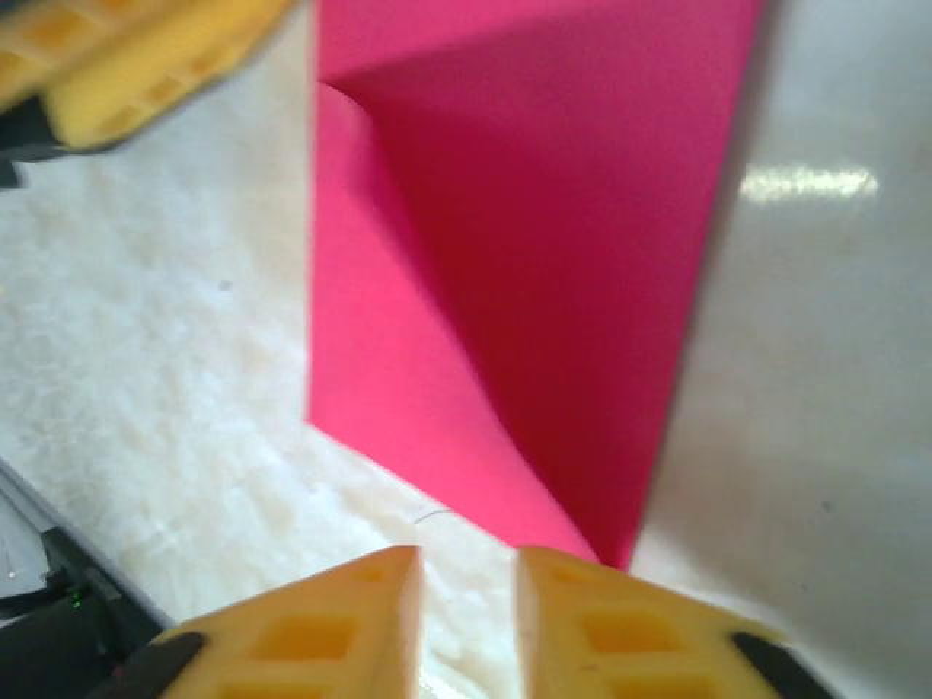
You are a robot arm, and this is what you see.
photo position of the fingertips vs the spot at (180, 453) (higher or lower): lower
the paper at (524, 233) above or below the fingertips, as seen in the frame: above
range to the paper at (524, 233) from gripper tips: 58mm
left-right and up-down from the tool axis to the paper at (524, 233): right: 10mm; up: 48mm
